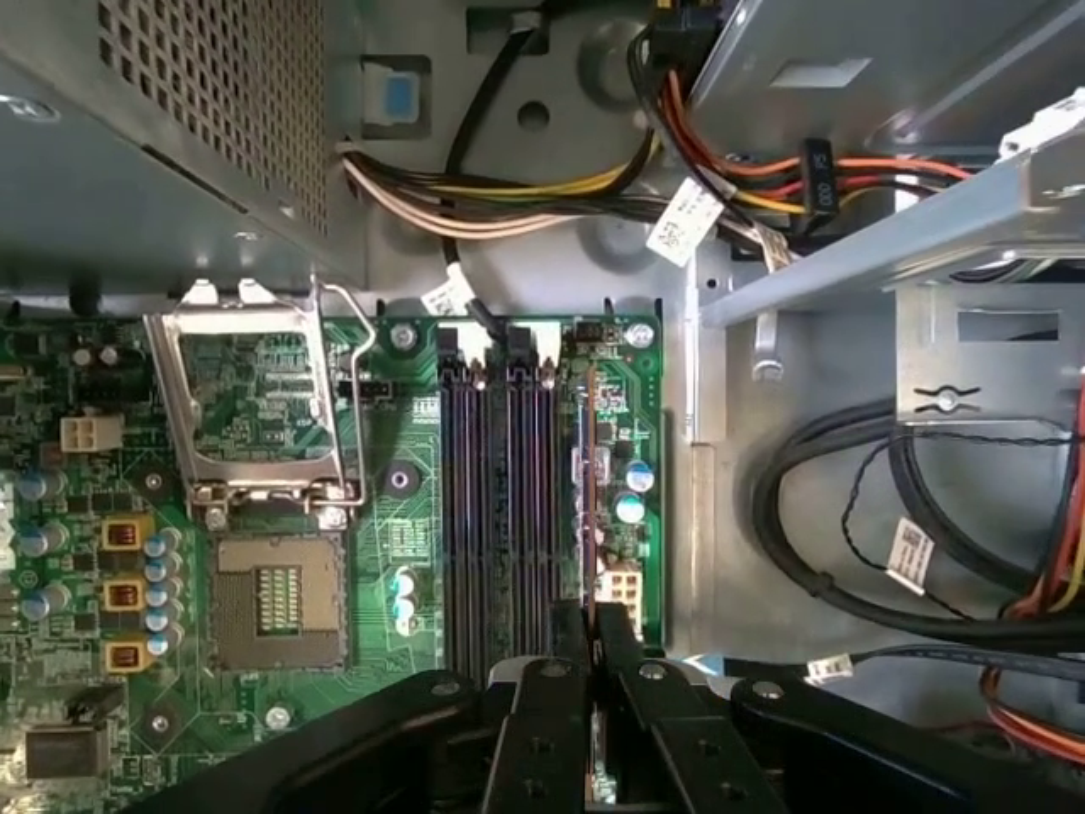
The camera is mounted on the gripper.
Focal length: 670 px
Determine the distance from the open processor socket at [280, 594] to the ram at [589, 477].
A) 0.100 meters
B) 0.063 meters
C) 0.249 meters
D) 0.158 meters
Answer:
A)
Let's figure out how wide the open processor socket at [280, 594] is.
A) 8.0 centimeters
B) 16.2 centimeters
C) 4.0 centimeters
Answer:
C)
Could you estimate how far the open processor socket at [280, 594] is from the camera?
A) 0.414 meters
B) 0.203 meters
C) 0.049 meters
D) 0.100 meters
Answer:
B)
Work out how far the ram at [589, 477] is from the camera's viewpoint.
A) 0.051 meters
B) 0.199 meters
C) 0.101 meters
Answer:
B)
